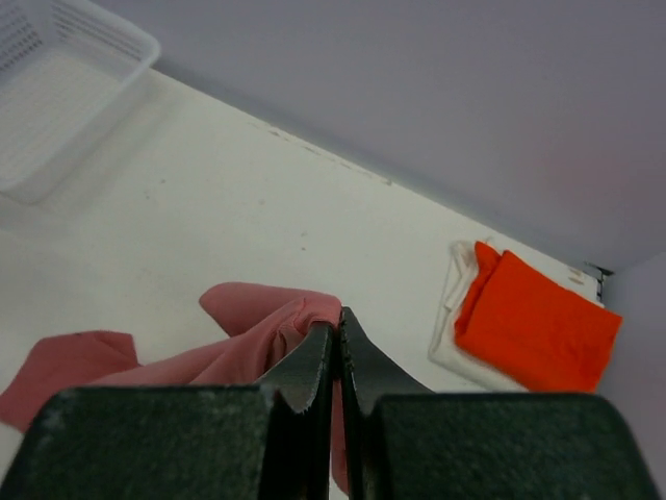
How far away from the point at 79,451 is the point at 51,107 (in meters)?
0.837

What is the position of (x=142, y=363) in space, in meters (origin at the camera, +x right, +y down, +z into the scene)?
(-0.270, 0.144, 0.551)

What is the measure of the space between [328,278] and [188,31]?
0.478 metres

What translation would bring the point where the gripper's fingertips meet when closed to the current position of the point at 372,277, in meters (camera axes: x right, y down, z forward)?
(0.052, 0.017, 0.533)

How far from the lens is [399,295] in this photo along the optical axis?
0.679 m

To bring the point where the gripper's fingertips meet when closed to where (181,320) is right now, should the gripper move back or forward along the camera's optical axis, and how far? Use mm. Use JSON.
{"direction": "forward", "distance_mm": 437}

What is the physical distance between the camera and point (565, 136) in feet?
1.976

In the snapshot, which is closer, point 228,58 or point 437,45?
point 437,45

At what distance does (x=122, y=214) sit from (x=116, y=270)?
0.312ft

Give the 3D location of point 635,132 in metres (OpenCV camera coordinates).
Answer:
(0.406, -0.171, 0.559)

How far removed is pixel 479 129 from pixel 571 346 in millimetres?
374

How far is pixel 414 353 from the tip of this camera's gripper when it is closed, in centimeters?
52.4

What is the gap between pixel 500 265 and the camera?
2.221 ft

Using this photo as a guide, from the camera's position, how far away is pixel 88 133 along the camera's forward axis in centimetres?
61.0

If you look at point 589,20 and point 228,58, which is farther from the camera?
point 228,58

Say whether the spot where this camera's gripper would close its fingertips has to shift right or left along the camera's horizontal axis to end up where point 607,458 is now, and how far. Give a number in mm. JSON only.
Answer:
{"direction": "right", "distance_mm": 21}

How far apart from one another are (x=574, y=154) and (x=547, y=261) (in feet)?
0.762

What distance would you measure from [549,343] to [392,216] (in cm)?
33.3

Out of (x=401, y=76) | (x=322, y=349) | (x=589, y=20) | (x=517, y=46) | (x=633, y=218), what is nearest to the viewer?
(x=322, y=349)

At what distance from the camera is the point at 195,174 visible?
690 mm

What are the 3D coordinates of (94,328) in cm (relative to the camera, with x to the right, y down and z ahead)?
(-33.9, 9.9, 55.6)

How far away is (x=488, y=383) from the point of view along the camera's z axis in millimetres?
626

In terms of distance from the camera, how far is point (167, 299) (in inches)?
23.39

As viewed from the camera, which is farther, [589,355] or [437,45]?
[589,355]

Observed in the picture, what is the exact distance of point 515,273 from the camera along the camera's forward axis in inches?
26.70

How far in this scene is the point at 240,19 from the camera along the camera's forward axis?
2.063ft

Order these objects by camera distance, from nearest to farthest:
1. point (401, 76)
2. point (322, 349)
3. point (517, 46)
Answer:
point (322, 349) → point (517, 46) → point (401, 76)
